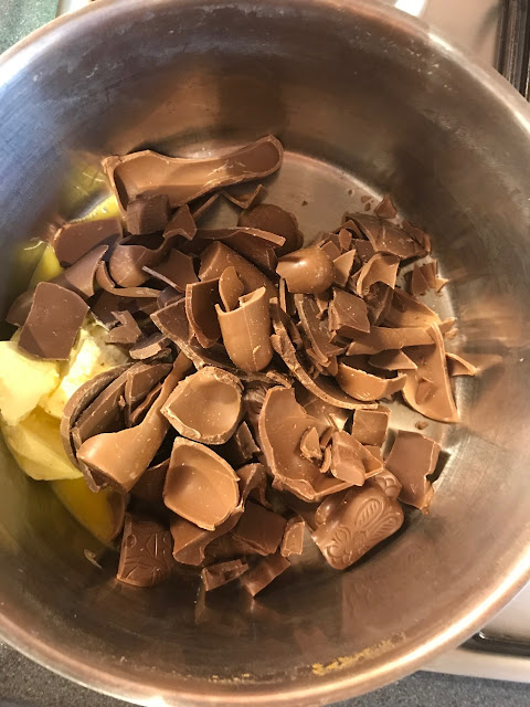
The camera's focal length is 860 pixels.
(1) Camera-to-pile of chocolate pieces range? Report lengths in cm. A rough figure will do.
Solution: 26 cm.
(2) What's the depth of the curved chocolate shell fragment located at <189, 172> in this frame? Report lengths in cm. A rough figure will do.
Solution: 28 cm.
(3) Which is further off, pixel <268, 178> or pixel <403, 65>?
Solution: Pixel <268, 178>.
(4) Report the depth value at pixel <486, 4>. Report lengths in cm. A rough figure will do.
Solution: 28 cm.
(5) How far are the curved chocolate shell fragment located at <189, 172> and pixel <486, 4> from each other? Report lengths in cm. A rough figure will do.
Solution: 11 cm.
